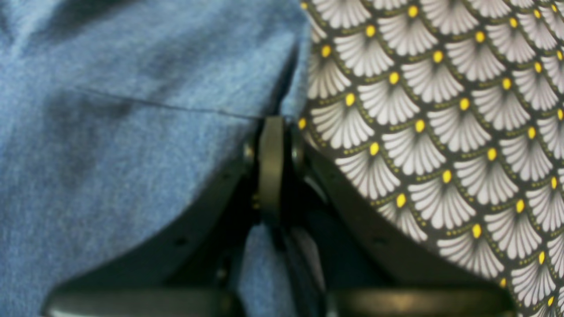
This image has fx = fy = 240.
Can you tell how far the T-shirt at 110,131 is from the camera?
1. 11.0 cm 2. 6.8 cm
1. 11.0 cm
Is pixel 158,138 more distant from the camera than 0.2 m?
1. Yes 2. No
2. No
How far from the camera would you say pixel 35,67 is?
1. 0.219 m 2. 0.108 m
2. 0.108 m
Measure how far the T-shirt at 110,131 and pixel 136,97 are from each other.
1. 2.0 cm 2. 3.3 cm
1. 2.0 cm
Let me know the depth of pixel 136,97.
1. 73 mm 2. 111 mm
2. 111 mm
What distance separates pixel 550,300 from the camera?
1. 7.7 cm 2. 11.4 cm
2. 11.4 cm
